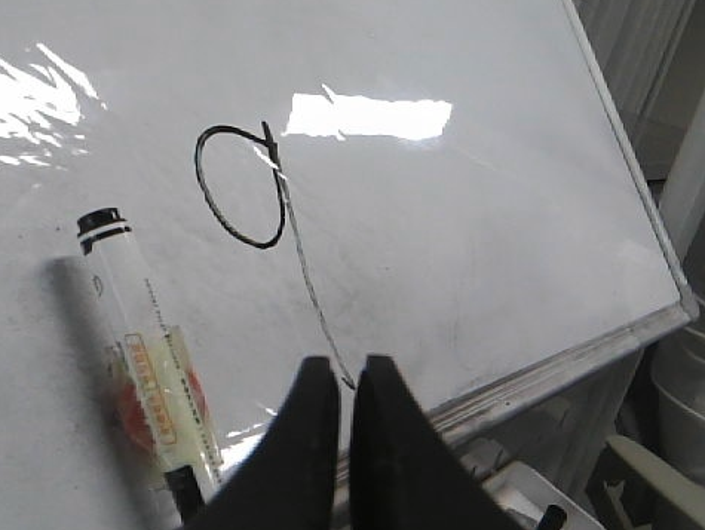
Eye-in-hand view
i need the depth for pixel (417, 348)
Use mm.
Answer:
349 mm.
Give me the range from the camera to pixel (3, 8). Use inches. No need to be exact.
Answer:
10 in.
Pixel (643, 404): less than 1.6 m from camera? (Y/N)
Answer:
Y.
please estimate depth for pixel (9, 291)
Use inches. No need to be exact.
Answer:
9 in.
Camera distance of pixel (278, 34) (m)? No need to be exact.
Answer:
0.34 m.
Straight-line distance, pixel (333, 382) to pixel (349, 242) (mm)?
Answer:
231 mm.
